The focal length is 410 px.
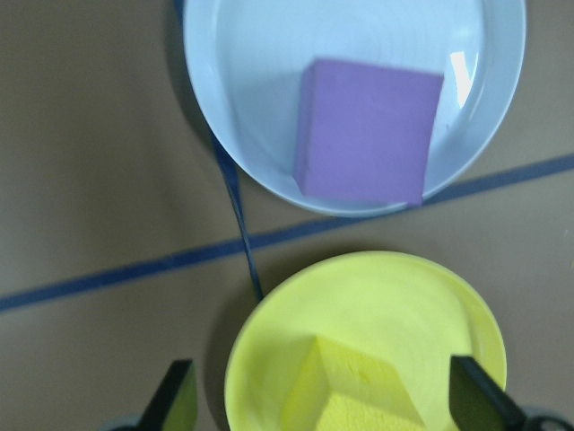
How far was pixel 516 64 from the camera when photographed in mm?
244

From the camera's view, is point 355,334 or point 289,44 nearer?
point 289,44

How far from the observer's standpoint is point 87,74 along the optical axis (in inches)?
9.36

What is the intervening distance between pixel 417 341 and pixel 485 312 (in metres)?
0.05

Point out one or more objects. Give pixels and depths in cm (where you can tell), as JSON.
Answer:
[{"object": "yellow plate", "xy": [395, 306], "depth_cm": 27.9}, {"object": "pale blue plate", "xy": [269, 53], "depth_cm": 24.0}, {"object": "yellow block", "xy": [359, 395]}, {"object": "purple block", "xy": [368, 129], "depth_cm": 18.6}]

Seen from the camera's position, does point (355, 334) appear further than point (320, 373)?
Yes

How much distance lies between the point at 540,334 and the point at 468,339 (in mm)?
56

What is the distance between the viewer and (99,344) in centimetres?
27.2

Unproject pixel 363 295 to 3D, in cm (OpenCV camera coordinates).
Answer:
(4.9, 5.4, 27.6)

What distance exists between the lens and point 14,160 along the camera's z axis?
0.24 metres

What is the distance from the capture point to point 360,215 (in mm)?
256

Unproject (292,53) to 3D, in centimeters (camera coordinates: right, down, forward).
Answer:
(0.1, -9.4, 24.1)

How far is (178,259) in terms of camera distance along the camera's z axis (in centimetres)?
26.4

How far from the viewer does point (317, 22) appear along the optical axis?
24.0cm

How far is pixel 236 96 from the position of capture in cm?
24.3

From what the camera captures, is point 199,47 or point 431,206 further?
point 431,206

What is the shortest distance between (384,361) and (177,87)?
0.22 meters

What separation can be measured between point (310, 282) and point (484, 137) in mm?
139
